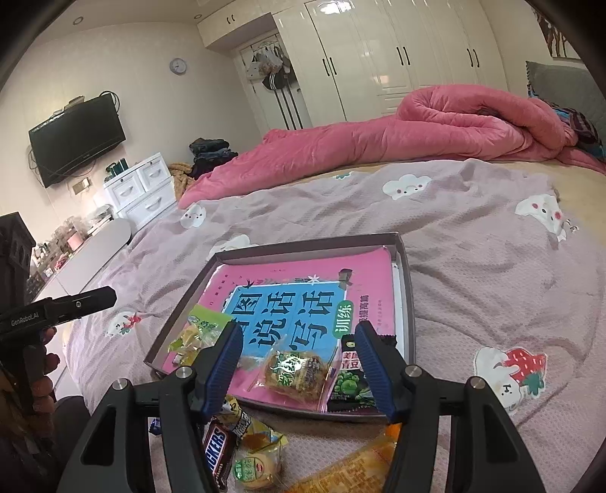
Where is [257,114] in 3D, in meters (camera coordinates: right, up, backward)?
(-0.652, 2.286, -2.954)

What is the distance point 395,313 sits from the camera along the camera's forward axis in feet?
0.745

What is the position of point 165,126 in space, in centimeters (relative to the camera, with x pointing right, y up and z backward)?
(-130.3, 134.1, -167.7)

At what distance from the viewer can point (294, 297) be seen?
292 millimetres

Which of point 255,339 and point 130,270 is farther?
point 130,270

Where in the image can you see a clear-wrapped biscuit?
(299, 373)

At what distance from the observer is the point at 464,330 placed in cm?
18.1

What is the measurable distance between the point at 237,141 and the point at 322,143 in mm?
2551

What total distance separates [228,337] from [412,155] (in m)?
0.700

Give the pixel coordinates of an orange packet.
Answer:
[352,466]

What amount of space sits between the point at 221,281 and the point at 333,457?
1.007 ft

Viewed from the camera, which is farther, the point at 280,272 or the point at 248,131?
the point at 248,131

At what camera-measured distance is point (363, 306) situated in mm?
250

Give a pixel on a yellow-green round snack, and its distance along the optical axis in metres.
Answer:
[253,460], 0.134 metres

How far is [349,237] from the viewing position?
312 mm

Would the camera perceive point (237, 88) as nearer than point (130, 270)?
No

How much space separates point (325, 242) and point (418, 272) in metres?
0.136

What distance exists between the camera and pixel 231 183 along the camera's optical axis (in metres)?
0.723

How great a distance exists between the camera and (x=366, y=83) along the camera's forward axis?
71.44 inches

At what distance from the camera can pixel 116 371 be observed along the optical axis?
261 mm
